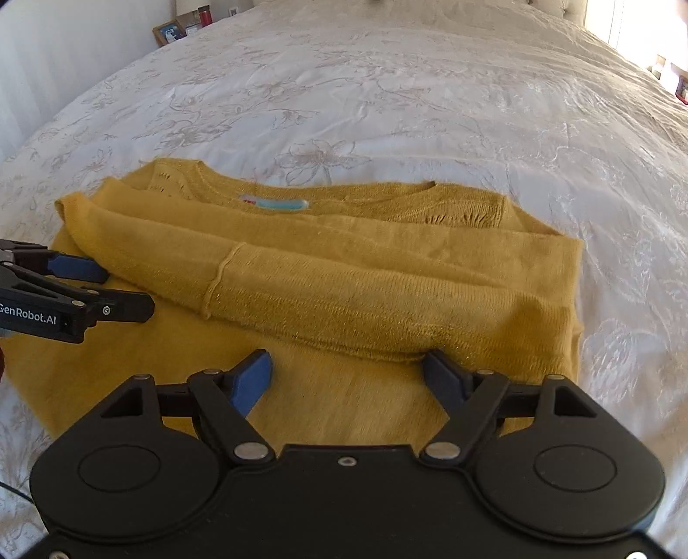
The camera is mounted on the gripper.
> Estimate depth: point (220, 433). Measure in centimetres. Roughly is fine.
6 centimetres
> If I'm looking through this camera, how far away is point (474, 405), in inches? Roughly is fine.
3 inches
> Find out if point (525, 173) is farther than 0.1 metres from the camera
yep
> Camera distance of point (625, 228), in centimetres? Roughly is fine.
18 centimetres
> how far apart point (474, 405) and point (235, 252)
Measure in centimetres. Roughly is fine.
14 centimetres
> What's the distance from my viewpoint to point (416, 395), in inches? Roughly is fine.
5 inches
